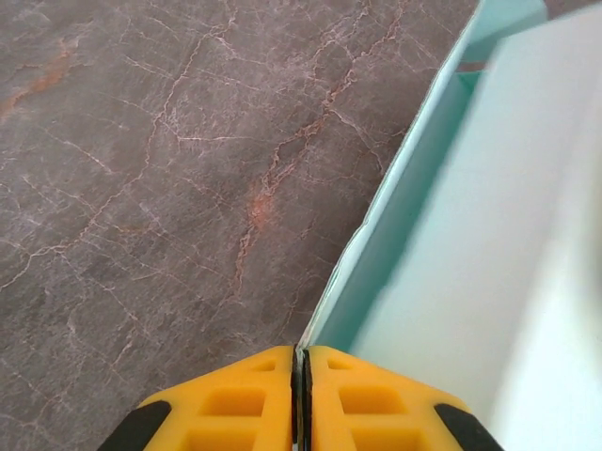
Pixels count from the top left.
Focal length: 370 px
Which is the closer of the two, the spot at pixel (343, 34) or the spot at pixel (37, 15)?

The spot at pixel (37, 15)

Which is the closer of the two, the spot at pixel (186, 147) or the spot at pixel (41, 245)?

The spot at pixel (41, 245)

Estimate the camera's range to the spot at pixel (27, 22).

151 mm

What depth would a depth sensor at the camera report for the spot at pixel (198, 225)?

147 mm

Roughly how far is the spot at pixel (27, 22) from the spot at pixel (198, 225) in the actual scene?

111 mm

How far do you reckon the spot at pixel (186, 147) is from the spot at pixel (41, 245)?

65 mm

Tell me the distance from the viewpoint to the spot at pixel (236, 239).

149 mm

